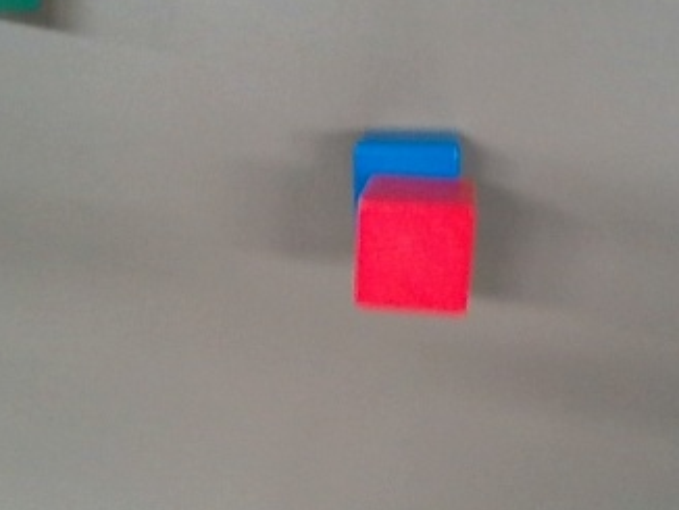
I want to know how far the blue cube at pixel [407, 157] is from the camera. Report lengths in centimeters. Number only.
37.7
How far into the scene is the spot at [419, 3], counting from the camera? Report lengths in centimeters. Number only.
40.0
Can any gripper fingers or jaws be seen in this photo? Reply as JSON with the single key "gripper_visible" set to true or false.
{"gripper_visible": false}
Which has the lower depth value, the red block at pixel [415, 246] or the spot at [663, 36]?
red block at pixel [415, 246]
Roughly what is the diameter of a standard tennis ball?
About 6.7 cm
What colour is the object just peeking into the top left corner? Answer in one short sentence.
The object in the top left corner is green.
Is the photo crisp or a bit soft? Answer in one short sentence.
The photo is a bit soft and slightly blurry.
